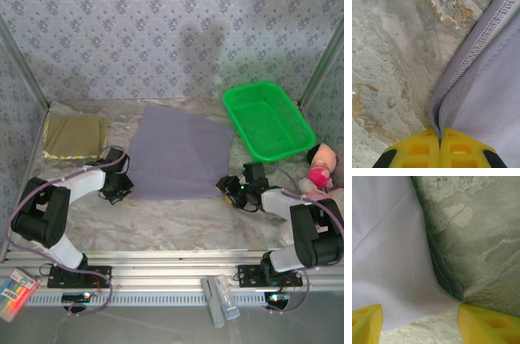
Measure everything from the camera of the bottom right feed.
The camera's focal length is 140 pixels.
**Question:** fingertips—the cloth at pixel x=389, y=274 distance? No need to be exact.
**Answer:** 5 cm

